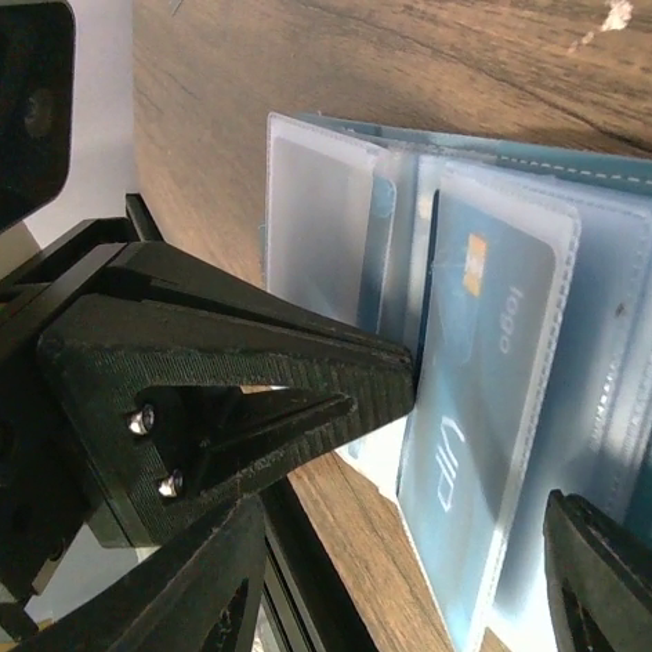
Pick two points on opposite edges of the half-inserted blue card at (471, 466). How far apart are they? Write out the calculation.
Actual size ≈ 9.2 cm
Edges: (448, 632), (513, 176)
Size in pixels = √((513 − 448)² + (632 − 176)²) = 461 px
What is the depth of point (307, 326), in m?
0.131
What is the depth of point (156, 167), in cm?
40.4
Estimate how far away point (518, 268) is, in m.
0.088
